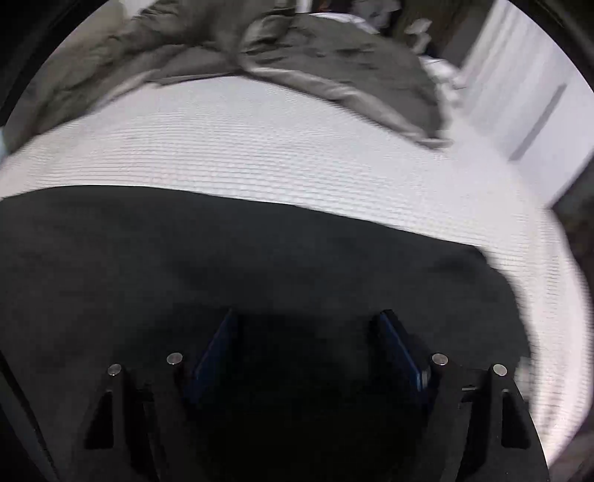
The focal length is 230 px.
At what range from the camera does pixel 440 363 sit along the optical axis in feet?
0.228

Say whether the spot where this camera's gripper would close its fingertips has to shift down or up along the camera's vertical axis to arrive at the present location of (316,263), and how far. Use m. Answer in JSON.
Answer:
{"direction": "up", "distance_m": 0.030}

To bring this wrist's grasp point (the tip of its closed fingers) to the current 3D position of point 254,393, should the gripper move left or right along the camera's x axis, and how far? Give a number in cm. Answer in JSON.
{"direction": "left", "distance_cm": 2.8}

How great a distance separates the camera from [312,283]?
5.67 inches

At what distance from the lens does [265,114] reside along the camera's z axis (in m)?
0.267

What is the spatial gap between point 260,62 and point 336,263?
1.572ft

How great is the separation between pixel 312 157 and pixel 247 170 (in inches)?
2.78

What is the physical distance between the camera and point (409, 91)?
0.368 metres

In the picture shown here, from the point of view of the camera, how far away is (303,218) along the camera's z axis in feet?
0.574

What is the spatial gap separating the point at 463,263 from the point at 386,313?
11.7 cm

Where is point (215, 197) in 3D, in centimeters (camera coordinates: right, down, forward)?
(-7.4, -4.7, 17.5)

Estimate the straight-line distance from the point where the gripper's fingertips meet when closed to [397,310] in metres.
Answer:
0.059

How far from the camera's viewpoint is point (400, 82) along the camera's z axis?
0.376 m

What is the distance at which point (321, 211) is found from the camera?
0.594ft

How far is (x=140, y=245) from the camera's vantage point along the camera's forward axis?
0.142 m

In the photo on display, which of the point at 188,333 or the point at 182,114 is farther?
the point at 182,114

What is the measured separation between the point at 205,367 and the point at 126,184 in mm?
203

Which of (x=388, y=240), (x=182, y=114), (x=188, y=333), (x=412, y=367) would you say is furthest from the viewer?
(x=182, y=114)

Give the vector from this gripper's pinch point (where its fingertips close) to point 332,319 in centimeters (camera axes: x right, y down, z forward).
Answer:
(1.4, 0.2, 0.0)

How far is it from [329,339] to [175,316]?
9.4cm

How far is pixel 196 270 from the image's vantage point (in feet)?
0.460

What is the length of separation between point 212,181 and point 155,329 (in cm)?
13.2

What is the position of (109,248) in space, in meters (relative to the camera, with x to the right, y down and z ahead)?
(-0.157, -0.005, 0.133)

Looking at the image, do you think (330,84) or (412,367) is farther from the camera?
(330,84)

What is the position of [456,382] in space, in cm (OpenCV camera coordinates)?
(5.3, 4.5, 5.8)

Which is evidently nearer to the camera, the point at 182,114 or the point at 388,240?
the point at 388,240

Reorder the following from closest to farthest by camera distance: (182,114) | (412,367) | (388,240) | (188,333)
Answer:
(412,367) < (188,333) < (388,240) < (182,114)
